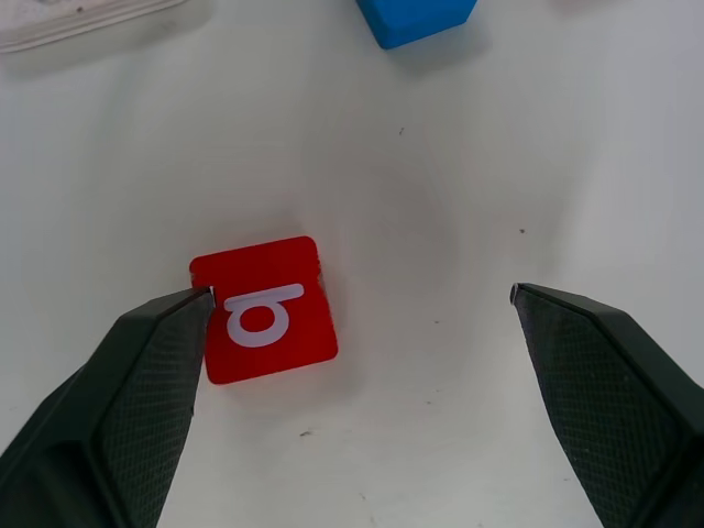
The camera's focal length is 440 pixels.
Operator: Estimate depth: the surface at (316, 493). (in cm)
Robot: about 10.8 centimetres
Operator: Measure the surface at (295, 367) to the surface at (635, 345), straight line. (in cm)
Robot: about 7.6 centimetres
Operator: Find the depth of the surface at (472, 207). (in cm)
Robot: about 12.7 centimetres
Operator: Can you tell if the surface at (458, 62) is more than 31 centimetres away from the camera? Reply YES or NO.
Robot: NO
